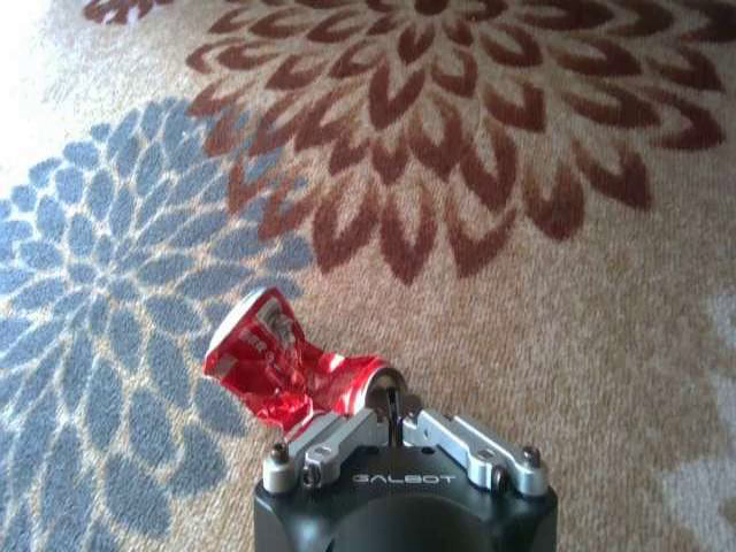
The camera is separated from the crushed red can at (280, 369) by 22.1cm.
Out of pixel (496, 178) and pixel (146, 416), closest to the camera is pixel (146, 416).
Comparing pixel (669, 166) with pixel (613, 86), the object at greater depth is pixel (613, 86).
